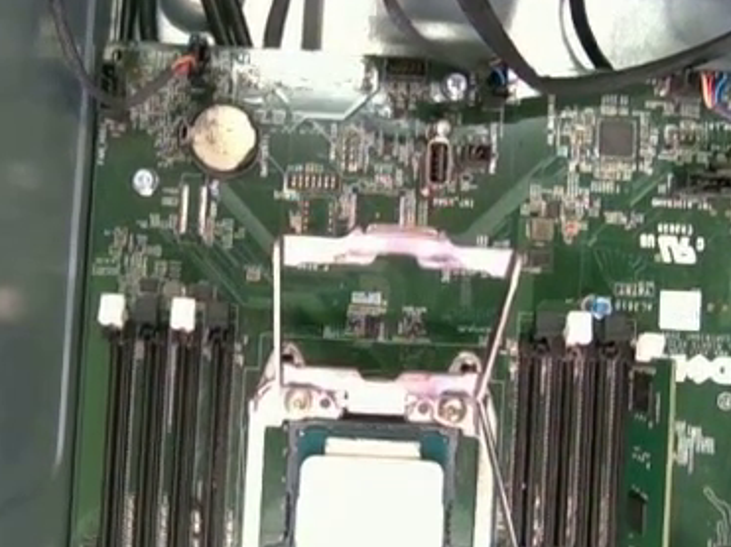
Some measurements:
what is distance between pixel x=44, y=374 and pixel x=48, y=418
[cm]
approx 1.4 cm
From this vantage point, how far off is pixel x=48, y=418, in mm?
I'd say 222 mm.
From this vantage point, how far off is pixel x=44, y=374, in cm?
21.7 cm.
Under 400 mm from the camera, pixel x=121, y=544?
yes
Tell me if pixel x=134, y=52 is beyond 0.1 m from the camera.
yes
